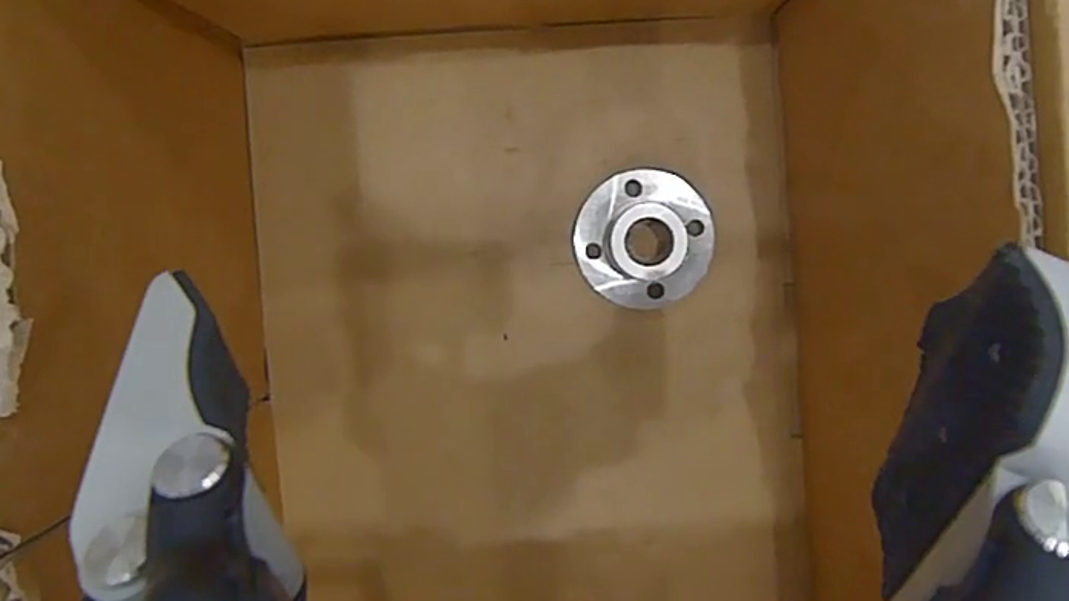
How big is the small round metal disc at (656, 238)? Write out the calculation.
Real size ≈ 5.6 cm
Edges: (572, 238), (713, 238)
Size in pixels = 713 - 572 = 141 px
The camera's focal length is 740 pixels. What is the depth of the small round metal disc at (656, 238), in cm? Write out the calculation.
Depth = focal length · real size / size in pixels = 740 · 5.6 / 141 = 29.4 cm
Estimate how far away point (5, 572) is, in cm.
15.2
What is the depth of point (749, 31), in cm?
29.4
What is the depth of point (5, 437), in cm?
15.6
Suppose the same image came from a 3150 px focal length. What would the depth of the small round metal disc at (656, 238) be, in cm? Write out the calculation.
Depth = focal length · real size / size in pixels = 3150 · 5.6 / 141 = 125.1 cm
